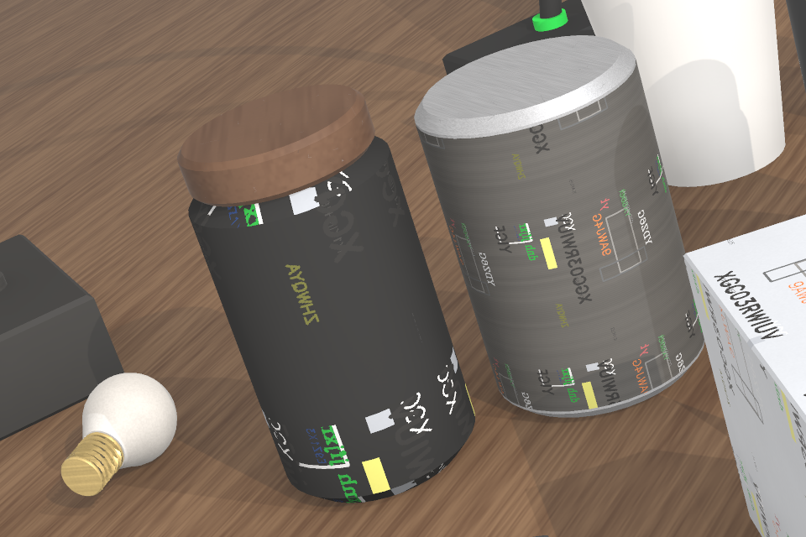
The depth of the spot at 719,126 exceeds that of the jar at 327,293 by 171 mm.
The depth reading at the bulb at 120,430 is 615 mm.
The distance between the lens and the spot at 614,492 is 527 mm.
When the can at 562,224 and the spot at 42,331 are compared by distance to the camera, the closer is the can at 562,224.
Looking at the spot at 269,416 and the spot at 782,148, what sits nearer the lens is the spot at 269,416.
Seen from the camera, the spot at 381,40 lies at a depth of 1057 mm.
